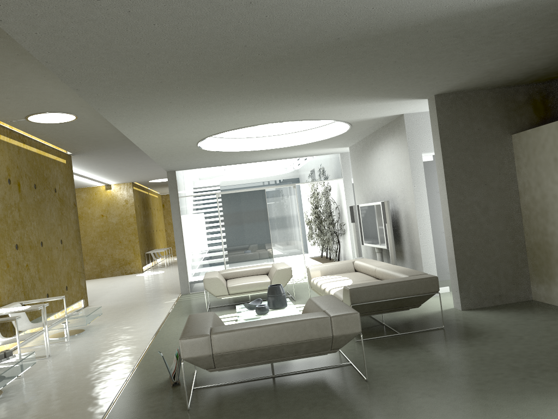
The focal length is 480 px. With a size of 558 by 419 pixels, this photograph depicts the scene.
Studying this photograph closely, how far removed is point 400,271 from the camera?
5906 millimetres

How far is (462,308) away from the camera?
5995 millimetres

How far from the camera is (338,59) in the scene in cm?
413

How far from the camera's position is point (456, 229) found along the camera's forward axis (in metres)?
6.01

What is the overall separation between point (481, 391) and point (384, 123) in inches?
198

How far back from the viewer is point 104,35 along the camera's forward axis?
306 cm

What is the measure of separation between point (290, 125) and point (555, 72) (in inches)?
161

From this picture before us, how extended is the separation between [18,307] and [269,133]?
496 centimetres

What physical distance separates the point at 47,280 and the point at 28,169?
1.93 metres

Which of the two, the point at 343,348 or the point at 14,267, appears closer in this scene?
the point at 343,348

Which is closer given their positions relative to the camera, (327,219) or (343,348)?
(343,348)

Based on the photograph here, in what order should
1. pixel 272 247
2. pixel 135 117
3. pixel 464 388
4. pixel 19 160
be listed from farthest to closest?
pixel 272 247 → pixel 19 160 → pixel 135 117 → pixel 464 388

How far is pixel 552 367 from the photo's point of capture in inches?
149

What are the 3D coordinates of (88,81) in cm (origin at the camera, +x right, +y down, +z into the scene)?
(-154, -103, 391)

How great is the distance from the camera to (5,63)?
4.89 m

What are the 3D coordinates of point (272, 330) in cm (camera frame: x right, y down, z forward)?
(-5, 97, 388)

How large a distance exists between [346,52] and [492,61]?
1.80 m

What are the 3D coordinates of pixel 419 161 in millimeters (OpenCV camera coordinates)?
(2054, -698, 7073)

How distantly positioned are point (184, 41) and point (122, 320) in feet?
20.0

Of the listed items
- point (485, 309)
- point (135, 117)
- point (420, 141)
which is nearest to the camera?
point (135, 117)

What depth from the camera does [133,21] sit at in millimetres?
2896

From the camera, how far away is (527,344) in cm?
441
